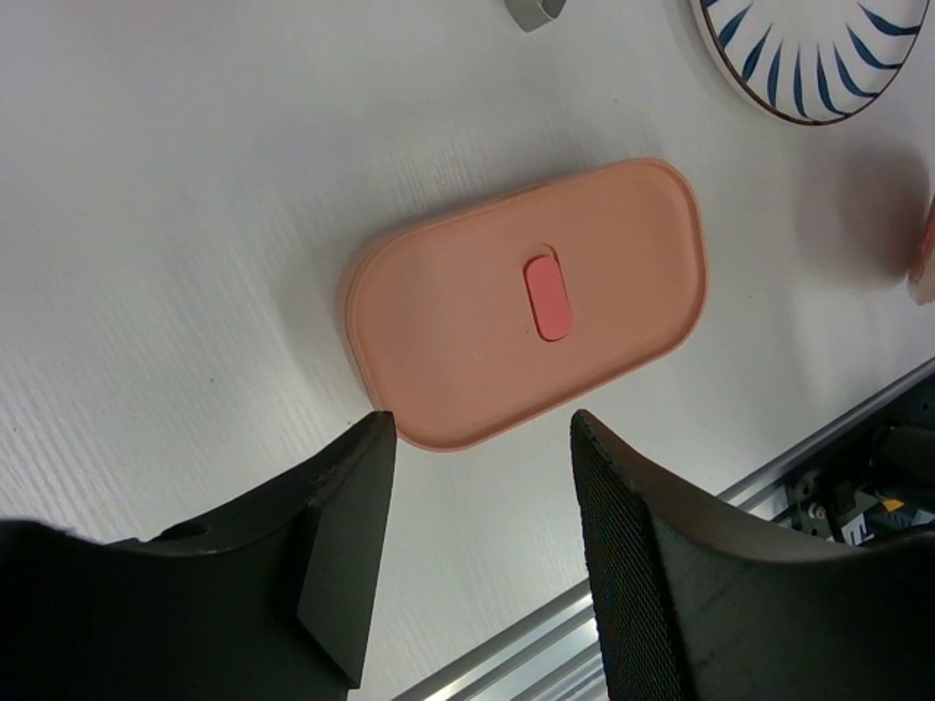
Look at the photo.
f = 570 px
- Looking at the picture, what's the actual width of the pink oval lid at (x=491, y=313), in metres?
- 0.102 m
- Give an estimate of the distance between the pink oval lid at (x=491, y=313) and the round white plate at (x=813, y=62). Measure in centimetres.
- 28.6 cm
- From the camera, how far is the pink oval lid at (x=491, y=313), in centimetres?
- 25.9 cm
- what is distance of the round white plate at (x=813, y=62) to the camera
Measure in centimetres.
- 36.0 cm
